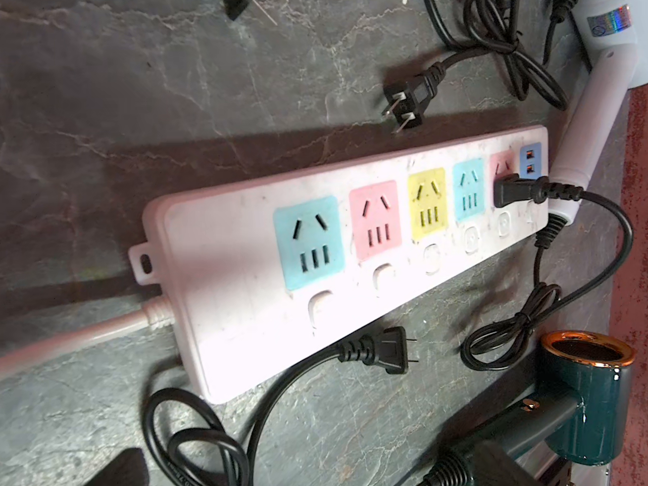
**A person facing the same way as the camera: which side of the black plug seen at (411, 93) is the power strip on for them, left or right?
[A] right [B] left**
[B] left

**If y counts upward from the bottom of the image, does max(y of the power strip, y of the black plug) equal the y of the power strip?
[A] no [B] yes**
[A] no

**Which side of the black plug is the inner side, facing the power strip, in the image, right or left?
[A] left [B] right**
[A] left

